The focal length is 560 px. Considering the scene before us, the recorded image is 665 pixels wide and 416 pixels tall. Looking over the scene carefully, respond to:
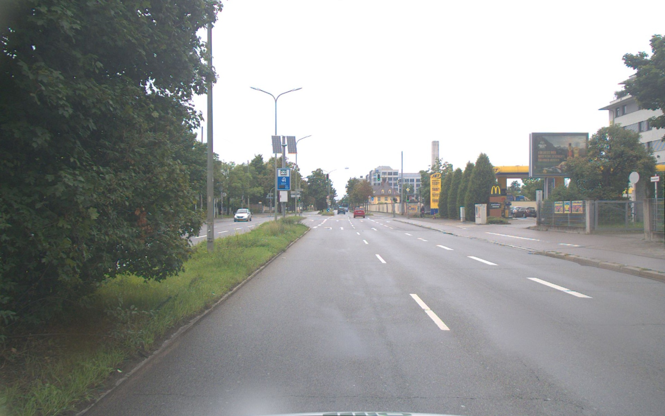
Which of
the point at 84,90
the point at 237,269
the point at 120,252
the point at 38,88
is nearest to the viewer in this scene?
the point at 38,88

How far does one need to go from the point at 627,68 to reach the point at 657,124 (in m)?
2.33

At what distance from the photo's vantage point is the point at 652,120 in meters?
21.0

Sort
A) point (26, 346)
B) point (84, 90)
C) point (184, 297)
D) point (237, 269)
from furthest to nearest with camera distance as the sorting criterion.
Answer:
point (237, 269) → point (184, 297) → point (26, 346) → point (84, 90)

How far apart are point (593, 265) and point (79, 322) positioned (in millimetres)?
15370

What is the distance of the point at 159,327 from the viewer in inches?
239

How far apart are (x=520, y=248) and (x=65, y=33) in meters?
22.6

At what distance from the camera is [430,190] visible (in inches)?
3055

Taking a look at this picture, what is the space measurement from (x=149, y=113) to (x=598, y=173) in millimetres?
32009

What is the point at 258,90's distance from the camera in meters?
44.3

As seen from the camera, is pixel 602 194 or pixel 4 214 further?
pixel 602 194

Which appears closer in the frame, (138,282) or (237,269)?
(138,282)

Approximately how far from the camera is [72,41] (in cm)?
465

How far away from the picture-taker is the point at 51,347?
499 cm

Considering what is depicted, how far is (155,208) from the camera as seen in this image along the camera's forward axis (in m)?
6.31

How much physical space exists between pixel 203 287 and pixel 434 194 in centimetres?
7089

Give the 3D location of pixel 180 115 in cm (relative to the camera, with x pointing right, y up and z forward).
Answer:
(-178, 96, 632)

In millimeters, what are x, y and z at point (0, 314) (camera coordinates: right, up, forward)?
(-2410, -744, 3990)

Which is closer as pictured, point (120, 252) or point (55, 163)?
point (55, 163)

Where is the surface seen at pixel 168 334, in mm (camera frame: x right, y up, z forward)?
(-1891, -1371, 6227)

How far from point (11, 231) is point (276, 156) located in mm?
40204

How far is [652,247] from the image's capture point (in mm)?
20526

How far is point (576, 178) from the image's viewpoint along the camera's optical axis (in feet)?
113
